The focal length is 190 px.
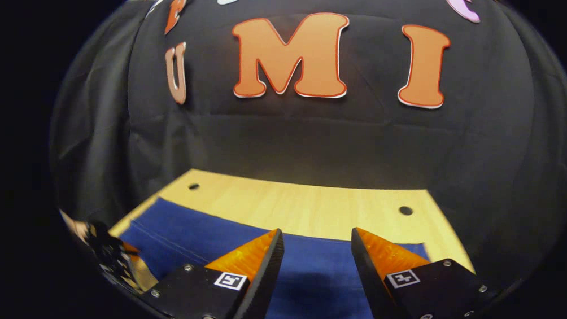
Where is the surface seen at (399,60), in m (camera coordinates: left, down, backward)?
(-0.294, -0.301, -0.335)

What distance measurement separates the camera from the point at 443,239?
31.4 centimetres

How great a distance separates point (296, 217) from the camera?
0.515 metres

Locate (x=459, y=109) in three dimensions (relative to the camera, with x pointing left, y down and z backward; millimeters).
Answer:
(-524, -173, -330)

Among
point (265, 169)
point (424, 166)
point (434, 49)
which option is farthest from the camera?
point (265, 169)

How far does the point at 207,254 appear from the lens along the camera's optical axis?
378 millimetres

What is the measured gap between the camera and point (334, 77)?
1.345ft

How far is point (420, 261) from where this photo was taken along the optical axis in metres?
0.068

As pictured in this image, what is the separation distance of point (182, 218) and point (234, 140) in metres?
0.362

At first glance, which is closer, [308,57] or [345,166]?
[308,57]

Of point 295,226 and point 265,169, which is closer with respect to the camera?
point 295,226

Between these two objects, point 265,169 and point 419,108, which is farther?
point 265,169

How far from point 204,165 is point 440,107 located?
3.033ft

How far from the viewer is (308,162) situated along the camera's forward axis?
594 mm

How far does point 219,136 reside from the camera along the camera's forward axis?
0.639 metres

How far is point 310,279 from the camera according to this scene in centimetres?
30.2

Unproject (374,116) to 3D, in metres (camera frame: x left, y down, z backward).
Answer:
(-0.246, -0.134, -0.438)

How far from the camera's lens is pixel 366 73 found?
0.383 metres

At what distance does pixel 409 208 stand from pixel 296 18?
76.9 cm

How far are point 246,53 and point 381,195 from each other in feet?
2.304

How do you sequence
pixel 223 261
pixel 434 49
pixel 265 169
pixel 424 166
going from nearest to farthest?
1. pixel 223 261
2. pixel 434 49
3. pixel 424 166
4. pixel 265 169

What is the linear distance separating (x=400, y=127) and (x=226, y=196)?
635mm

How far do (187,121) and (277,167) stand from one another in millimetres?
430
